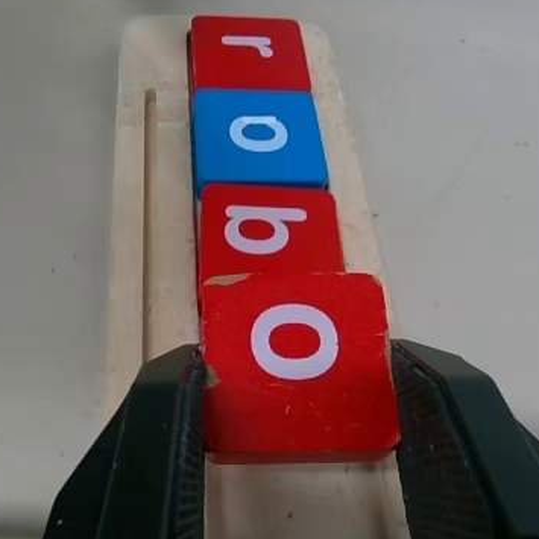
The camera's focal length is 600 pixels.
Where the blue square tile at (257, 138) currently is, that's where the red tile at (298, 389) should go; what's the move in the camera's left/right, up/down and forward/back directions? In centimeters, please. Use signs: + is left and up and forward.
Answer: [0, 5, 5]
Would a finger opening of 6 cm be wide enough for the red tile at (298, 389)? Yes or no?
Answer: Yes.
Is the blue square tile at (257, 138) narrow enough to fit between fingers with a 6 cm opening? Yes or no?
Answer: Yes.
